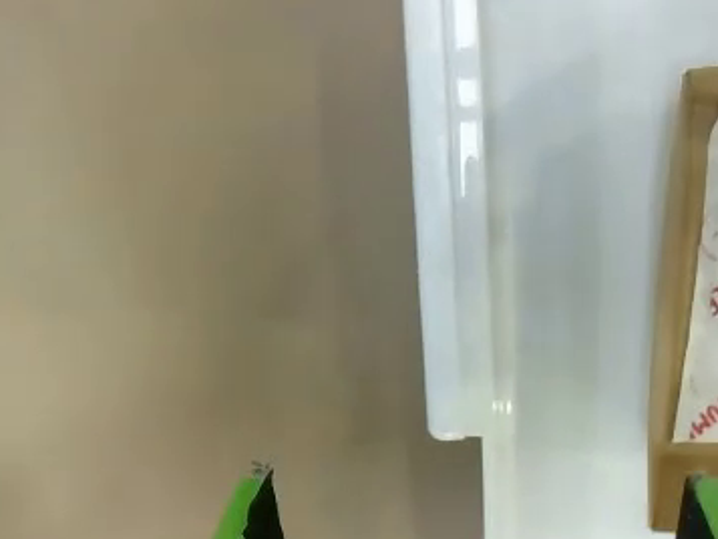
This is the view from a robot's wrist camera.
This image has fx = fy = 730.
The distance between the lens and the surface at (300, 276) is 24 cm.
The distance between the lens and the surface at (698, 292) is 20 cm.
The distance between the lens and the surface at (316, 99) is 22 cm.
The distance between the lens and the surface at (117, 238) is 26 cm.
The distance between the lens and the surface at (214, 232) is 25 cm.
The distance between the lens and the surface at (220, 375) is 26 cm.
